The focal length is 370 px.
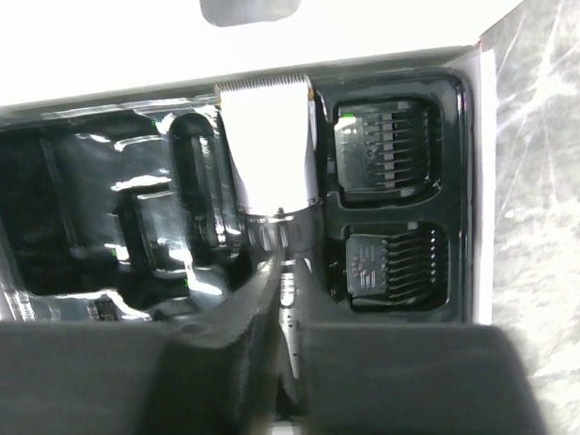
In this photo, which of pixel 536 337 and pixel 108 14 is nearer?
pixel 108 14

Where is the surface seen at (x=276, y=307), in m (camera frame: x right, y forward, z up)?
(-0.004, 0.107, -0.026)

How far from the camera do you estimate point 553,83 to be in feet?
0.68

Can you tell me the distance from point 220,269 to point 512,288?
194 millimetres

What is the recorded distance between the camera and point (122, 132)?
21.8 centimetres

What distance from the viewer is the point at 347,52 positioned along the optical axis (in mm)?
157

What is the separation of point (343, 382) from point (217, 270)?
0.589ft

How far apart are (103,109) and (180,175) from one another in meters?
0.05

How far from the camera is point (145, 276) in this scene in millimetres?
231

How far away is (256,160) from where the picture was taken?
0.19 metres

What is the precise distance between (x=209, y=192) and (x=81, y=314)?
4.25 inches

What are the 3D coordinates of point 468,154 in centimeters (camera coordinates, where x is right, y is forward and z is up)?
(8.3, 16.9, 2.9)

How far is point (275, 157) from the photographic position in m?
0.19

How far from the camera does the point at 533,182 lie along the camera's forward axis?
0.22 metres

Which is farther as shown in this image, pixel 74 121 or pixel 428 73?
pixel 74 121

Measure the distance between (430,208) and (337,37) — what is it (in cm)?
9.0

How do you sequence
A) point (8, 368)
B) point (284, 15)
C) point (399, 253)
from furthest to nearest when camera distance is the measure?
1. point (399, 253)
2. point (284, 15)
3. point (8, 368)

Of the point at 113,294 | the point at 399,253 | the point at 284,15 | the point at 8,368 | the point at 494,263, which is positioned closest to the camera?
the point at 8,368

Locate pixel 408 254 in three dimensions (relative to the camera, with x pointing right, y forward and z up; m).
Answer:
(0.062, 0.191, -0.019)

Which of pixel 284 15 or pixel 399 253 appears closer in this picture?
pixel 284 15

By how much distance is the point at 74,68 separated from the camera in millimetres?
170

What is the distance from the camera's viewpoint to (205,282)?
0.21m

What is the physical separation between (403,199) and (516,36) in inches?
4.67
